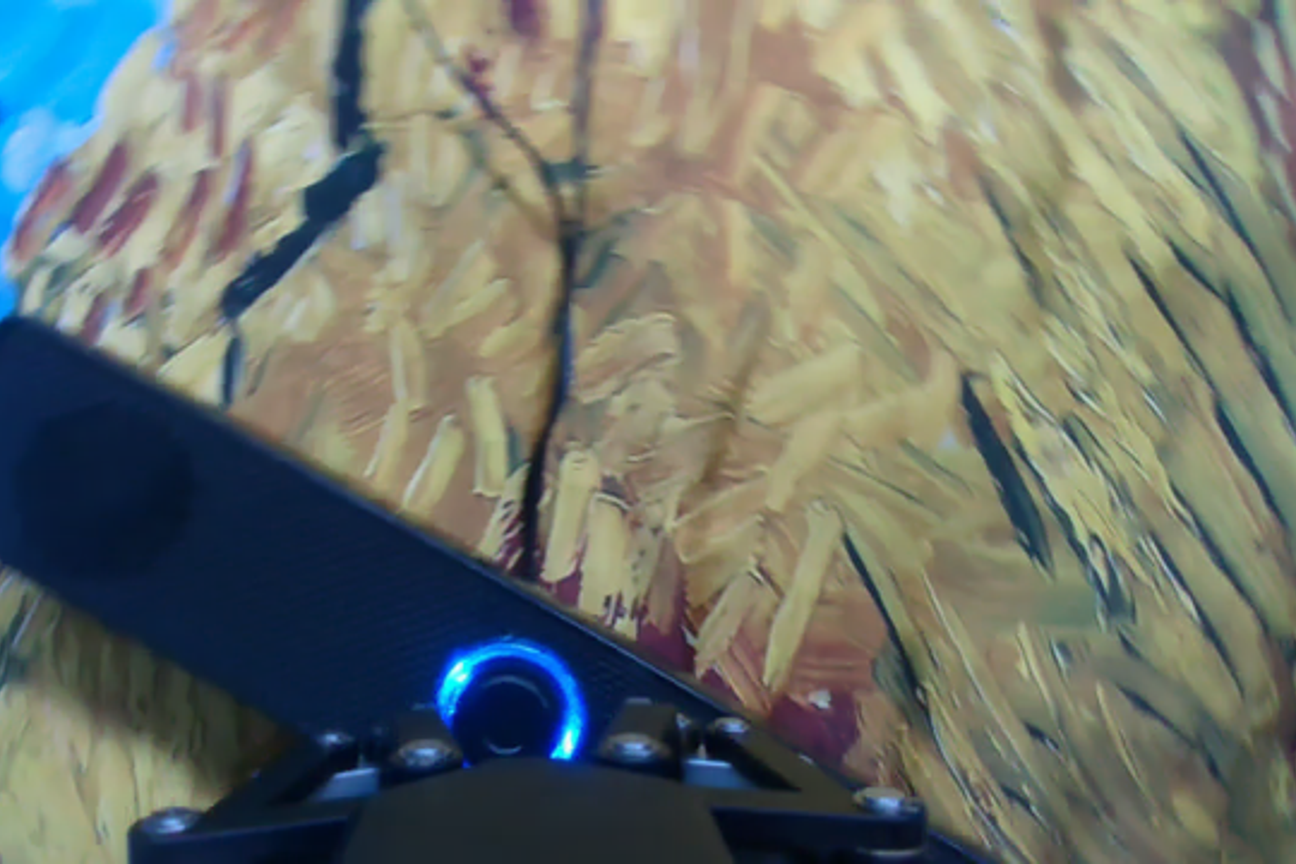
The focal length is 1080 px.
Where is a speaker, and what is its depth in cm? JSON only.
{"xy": [90, 476], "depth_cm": 26.1}
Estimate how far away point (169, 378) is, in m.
0.318
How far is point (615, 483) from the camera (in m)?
0.324
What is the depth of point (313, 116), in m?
0.327
